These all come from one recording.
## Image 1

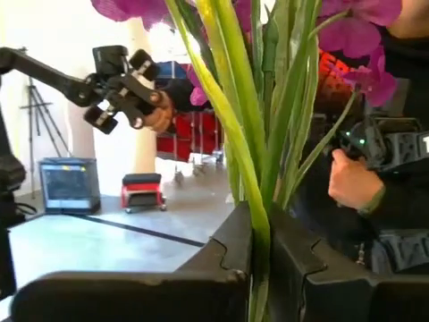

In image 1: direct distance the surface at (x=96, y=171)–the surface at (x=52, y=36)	1.43 metres
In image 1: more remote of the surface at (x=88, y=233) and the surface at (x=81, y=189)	The surface at (x=81, y=189)
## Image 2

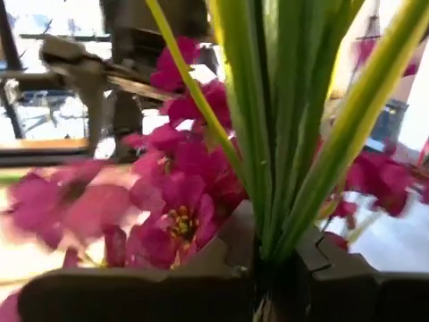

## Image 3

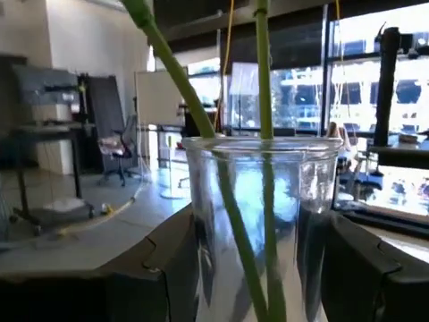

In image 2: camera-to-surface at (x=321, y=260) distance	0.06 metres
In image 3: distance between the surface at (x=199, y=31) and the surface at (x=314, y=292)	3.78 metres
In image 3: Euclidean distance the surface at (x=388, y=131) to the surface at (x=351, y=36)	2.12 metres
